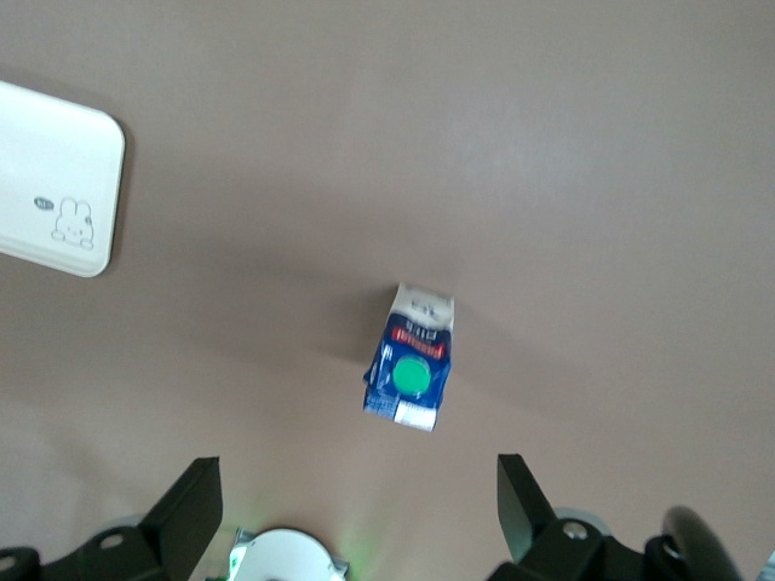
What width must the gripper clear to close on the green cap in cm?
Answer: 4 cm
